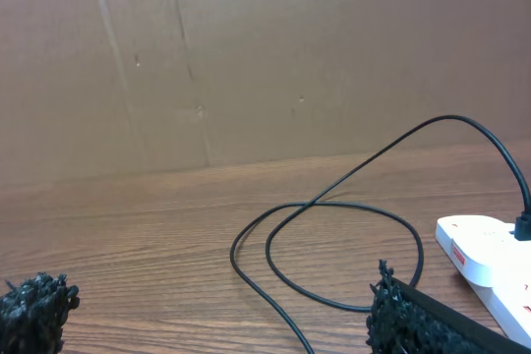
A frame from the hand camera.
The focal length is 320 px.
<question>By how much, and which way, is the connector off to the side of the gripper?
a: 24.5 centimetres left
b: 24.5 centimetres right</question>
<answer>b</answer>
<question>I need the approach-axis distance from the fingertips to the connector.
a: 14.7 centimetres
b: 29.5 centimetres
c: 7.3 centimetres</question>
<answer>a</answer>
